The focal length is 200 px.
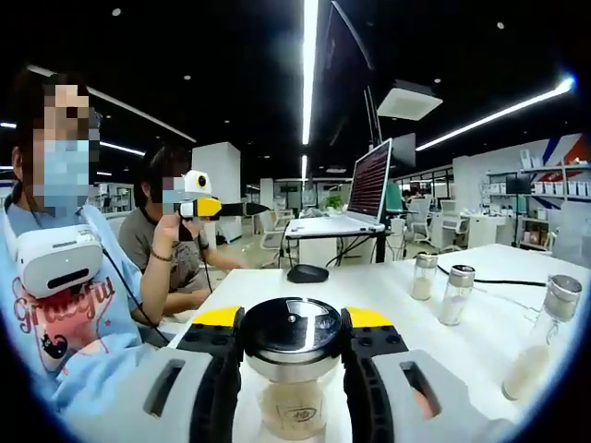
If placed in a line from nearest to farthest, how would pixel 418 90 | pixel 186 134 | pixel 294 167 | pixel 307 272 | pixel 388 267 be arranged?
pixel 307 272, pixel 388 267, pixel 418 90, pixel 186 134, pixel 294 167

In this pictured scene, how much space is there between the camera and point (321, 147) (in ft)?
16.479

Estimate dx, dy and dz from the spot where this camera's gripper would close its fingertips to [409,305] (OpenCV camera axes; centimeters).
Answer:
(20.2, 10.0, 16.2)

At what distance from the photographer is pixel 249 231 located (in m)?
5.463

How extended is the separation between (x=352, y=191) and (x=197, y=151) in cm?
441.2

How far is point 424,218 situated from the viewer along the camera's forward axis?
7.233 feet

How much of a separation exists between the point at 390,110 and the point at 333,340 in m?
3.491

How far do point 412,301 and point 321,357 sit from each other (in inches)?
12.80

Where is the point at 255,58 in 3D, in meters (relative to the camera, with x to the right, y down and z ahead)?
(-0.458, -1.929, 1.678)

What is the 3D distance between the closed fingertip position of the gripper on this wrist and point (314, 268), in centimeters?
35.1

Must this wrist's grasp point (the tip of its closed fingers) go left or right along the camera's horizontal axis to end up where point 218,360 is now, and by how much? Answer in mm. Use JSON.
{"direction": "left", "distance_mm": 40}

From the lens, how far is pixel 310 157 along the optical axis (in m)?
5.169

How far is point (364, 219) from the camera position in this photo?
22.67 inches

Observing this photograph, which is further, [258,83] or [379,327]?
[258,83]

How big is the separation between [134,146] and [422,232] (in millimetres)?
5390

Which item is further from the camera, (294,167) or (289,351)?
(294,167)

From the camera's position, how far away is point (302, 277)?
444 millimetres

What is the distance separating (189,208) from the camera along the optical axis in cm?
28.1

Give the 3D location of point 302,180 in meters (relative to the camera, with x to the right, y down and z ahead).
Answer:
(0.230, -1.106, 5.224)

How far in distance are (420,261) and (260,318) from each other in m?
0.323

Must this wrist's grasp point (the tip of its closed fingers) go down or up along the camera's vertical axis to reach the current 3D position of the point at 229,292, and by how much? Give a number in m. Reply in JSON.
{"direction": "down", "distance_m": 0.099}

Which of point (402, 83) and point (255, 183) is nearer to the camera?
point (402, 83)

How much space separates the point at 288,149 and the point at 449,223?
14.253 ft

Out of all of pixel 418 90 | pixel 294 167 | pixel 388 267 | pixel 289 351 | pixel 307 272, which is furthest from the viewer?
pixel 294 167

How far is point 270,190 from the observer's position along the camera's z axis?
5351 mm

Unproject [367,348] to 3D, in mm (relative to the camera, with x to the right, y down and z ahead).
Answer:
(29, 51, 61)

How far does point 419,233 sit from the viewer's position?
228.1cm
